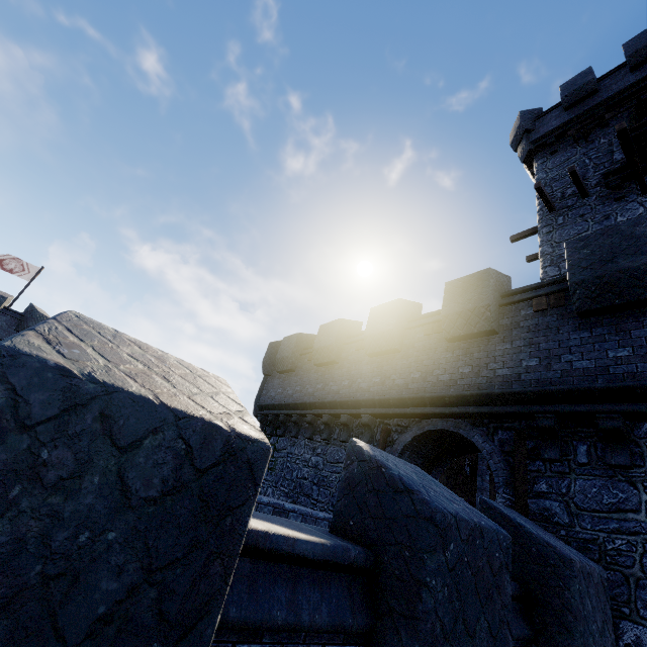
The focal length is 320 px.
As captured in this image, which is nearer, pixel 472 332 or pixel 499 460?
pixel 499 460

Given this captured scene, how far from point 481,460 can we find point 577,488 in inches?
339

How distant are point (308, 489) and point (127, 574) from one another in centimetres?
1074

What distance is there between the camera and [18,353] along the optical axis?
1298 mm

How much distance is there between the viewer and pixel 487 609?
2797 millimetres

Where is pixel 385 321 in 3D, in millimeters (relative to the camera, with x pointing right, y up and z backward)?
(2066, 50, -10750)

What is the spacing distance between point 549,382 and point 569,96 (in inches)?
693

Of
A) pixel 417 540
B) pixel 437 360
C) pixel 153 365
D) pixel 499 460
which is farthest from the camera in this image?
pixel 437 360

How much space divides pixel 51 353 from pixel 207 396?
2.93 feet

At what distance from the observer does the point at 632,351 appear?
19.2ft

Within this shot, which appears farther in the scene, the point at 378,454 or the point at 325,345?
the point at 325,345

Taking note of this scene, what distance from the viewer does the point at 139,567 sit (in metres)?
1.38

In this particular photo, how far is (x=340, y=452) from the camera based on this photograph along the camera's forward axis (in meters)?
10.8

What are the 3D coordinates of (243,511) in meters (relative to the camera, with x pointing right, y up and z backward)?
(-0.42, -0.98, -1.70)

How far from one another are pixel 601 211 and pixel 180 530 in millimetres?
17322

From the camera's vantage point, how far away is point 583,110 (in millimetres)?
15531

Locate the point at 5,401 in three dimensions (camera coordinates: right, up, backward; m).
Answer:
(-1.21, -0.30, -1.23)

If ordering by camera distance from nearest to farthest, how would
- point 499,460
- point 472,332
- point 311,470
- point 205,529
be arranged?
1. point 205,529
2. point 499,460
3. point 472,332
4. point 311,470

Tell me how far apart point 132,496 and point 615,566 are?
284 inches

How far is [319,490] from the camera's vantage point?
10.6m

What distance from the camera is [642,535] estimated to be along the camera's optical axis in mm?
5020

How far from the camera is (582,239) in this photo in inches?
277

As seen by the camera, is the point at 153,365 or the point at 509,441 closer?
the point at 153,365
